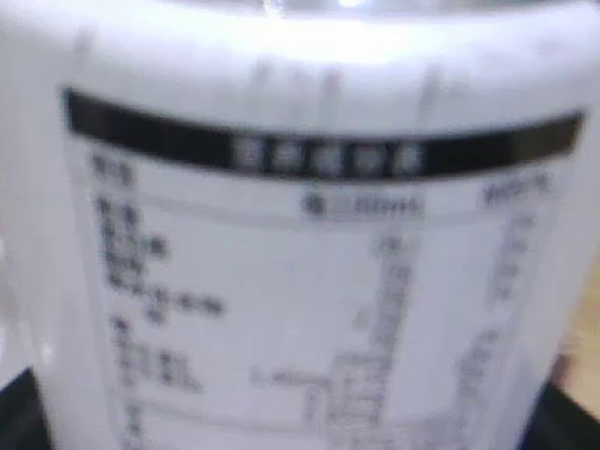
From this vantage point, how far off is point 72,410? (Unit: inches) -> Roughly 3.0 inches from the viewpoint.
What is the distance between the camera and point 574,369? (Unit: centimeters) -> It's about 34.1 centimeters away.
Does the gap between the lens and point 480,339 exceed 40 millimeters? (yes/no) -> yes
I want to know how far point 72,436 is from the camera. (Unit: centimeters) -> It's about 7.9 centimeters away.
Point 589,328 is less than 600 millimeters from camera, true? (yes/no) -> yes
